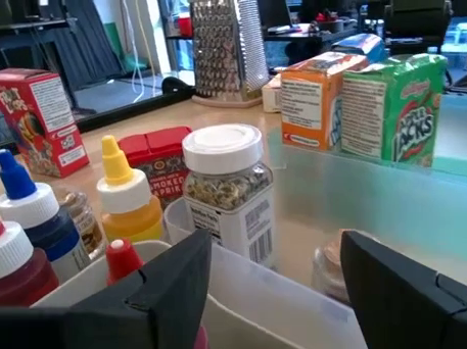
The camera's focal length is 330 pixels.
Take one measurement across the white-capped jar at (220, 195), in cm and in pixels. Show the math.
Real span ≈ 5.4 cm
Opposite edges: (184, 197), (274, 194)
Apparent span = √((274 - 184)² + (197 - 194)²) = 90 px
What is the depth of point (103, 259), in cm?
14.6
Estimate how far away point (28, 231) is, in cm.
17.4
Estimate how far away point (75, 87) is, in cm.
375.8
